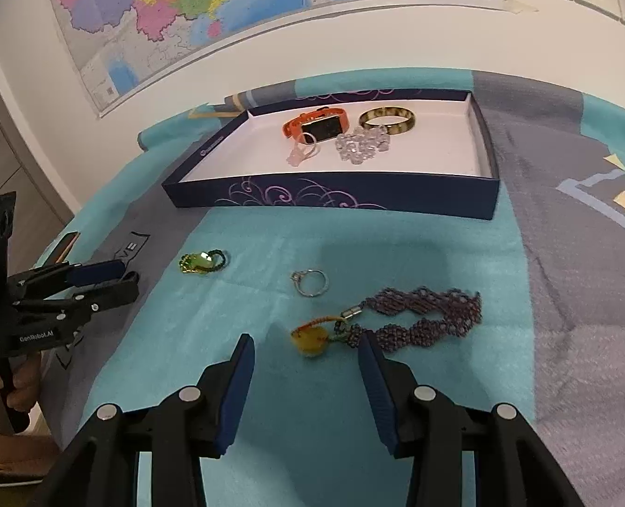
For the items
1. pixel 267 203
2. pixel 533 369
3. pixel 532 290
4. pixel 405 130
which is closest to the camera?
pixel 533 369

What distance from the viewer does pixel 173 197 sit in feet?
0.877

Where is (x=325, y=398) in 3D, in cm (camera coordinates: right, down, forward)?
(0.6, 6.4, 11.5)

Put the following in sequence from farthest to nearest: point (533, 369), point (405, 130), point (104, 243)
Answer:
point (104, 243), point (405, 130), point (533, 369)

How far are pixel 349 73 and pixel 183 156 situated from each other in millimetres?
276

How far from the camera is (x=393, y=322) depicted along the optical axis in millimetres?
132

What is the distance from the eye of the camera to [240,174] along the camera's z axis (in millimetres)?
283

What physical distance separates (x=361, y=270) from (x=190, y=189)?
182 mm

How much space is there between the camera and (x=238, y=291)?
0.570 feet

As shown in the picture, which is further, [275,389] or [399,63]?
[399,63]

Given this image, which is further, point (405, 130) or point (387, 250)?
point (405, 130)

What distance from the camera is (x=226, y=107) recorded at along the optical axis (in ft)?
1.446

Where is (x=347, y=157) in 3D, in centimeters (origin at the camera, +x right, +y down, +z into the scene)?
(3.2, -8.6, 24.6)

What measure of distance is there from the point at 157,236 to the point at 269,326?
0.178 m

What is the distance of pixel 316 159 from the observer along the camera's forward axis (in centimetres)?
25.9

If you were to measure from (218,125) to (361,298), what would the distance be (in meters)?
0.466

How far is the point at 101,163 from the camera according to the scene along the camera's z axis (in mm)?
745

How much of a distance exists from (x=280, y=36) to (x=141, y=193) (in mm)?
312

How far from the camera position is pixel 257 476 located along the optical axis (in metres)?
0.094

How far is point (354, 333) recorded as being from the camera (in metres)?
0.132

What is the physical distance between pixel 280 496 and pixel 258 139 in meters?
0.358

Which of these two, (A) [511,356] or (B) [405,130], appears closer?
(A) [511,356]

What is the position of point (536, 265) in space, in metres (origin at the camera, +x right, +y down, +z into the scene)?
(0.128, 0.005, 0.126)
